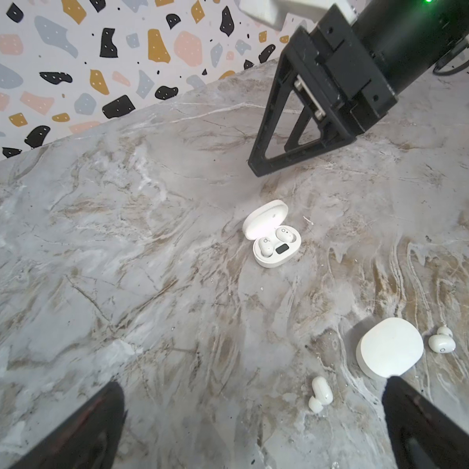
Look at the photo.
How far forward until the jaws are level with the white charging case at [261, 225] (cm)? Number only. 22.1
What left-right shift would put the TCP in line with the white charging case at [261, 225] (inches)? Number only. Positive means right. 0.5
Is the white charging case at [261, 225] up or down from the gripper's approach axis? down
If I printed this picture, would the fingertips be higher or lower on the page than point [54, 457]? higher
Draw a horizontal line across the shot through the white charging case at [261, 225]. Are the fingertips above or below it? below
